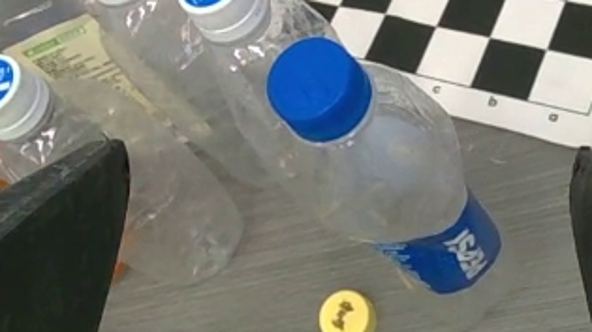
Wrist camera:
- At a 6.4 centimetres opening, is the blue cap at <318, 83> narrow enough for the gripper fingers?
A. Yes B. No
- A
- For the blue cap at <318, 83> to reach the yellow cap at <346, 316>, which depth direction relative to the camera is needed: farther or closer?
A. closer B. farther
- B
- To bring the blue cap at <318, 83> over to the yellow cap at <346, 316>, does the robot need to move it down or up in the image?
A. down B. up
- A
